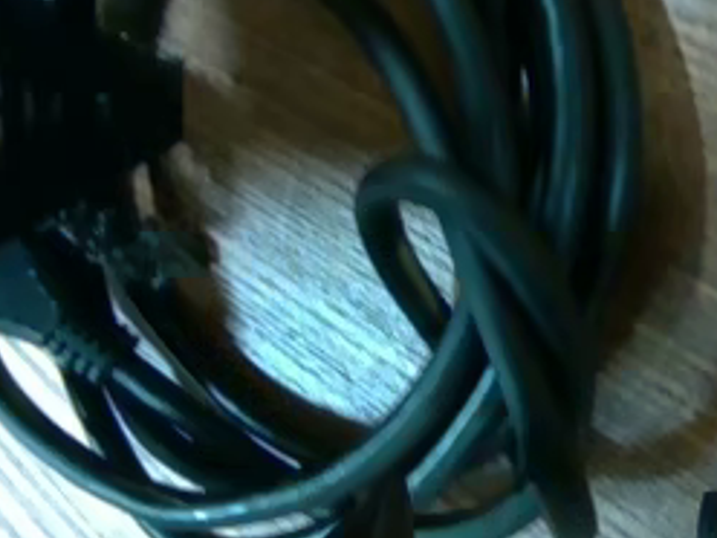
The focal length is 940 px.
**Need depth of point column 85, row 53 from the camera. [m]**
~0.153 meters

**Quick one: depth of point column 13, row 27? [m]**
~0.141 meters

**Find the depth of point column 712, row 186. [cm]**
~10.8 centimeters

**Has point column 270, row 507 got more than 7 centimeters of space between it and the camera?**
yes

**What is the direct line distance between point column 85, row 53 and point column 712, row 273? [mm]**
~100 millimeters

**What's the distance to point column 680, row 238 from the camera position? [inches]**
~4.4 inches

